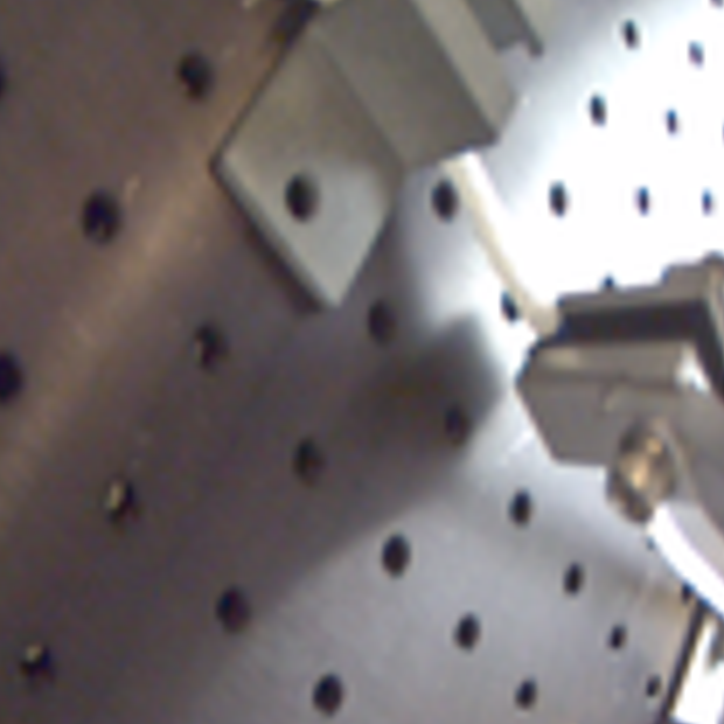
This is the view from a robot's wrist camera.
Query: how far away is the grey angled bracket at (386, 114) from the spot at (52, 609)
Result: 3.4in
